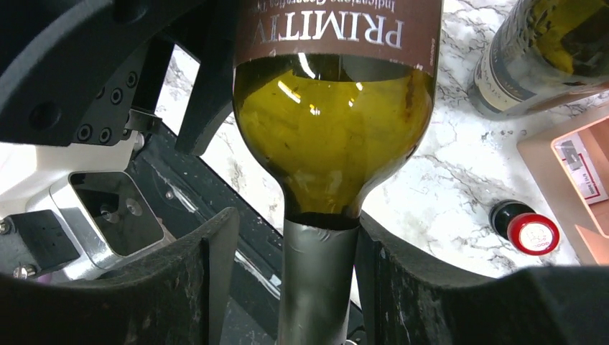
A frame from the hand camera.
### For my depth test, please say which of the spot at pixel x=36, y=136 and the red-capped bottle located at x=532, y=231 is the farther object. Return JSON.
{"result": "red-capped bottle located at x=532, y=231"}

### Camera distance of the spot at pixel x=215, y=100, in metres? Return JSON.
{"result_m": 0.160}

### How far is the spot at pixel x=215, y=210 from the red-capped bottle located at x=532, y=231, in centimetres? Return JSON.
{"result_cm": 37.5}

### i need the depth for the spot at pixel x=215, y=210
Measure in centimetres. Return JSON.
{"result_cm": 45.2}

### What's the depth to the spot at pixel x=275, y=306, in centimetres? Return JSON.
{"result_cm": 42.7}

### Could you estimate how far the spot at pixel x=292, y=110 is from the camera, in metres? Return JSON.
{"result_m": 0.093}

